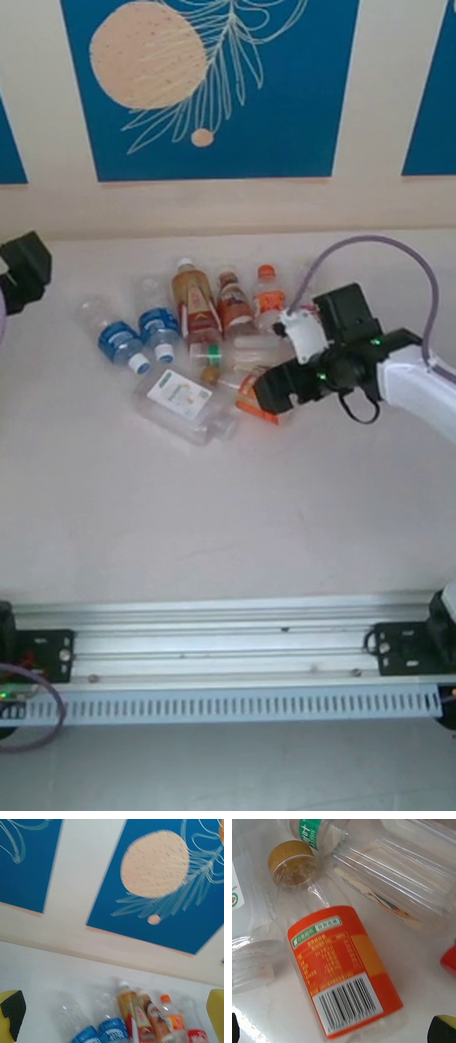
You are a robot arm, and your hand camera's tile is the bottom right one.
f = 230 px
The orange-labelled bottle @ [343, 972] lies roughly 4 cm from the fingertips.
